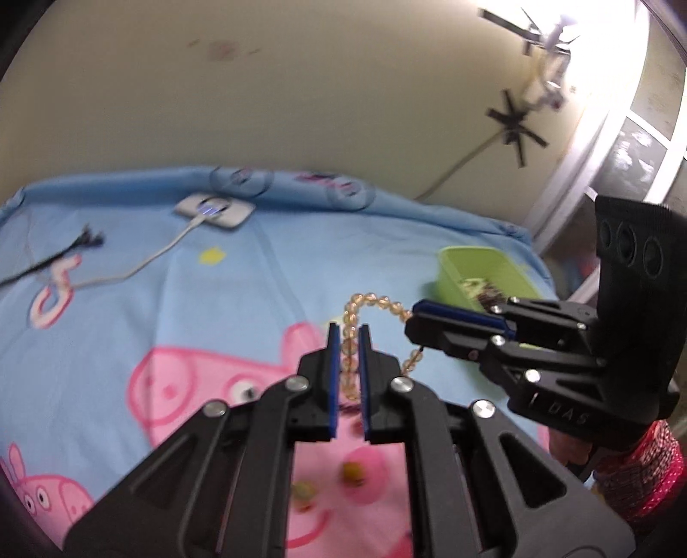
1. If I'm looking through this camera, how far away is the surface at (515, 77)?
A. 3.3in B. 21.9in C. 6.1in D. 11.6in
D
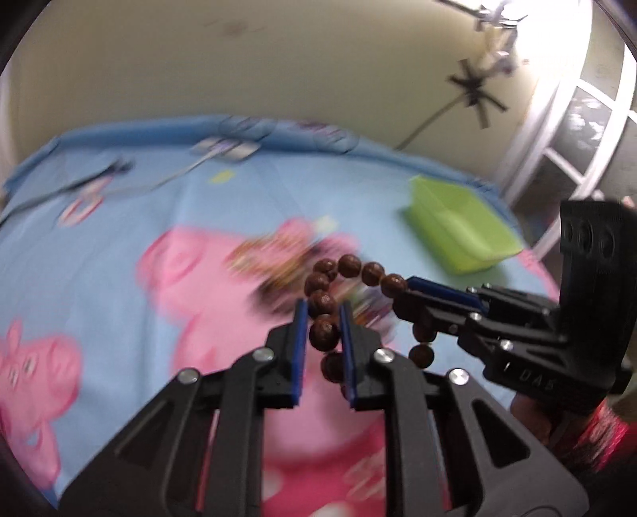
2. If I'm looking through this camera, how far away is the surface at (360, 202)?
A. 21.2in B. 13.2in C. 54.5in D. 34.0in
B
